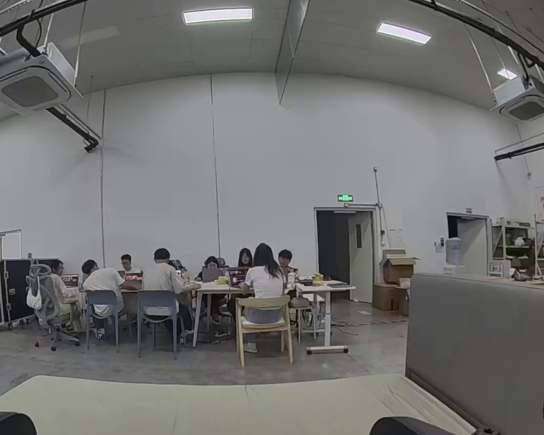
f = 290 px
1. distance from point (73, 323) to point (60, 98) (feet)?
10.3
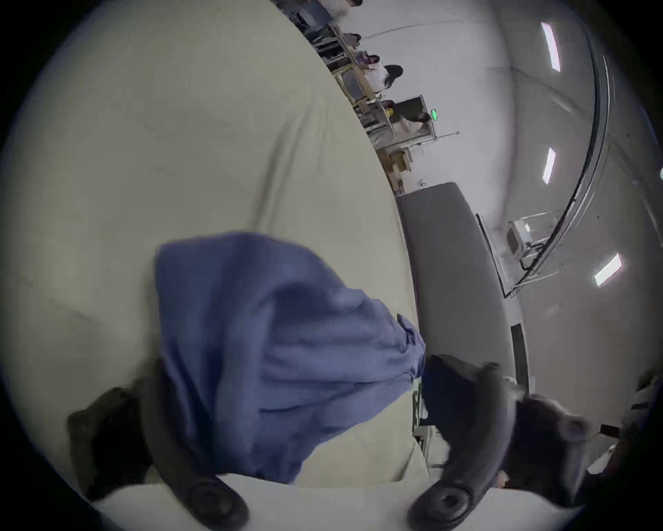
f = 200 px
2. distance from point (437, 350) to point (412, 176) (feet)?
23.8
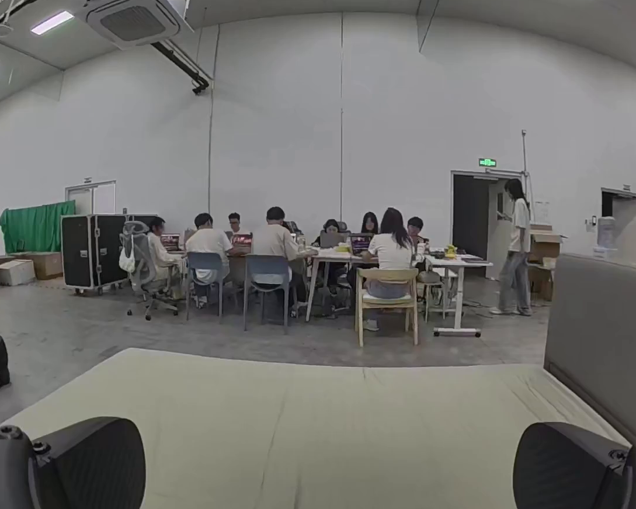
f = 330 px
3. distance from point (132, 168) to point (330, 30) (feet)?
16.7
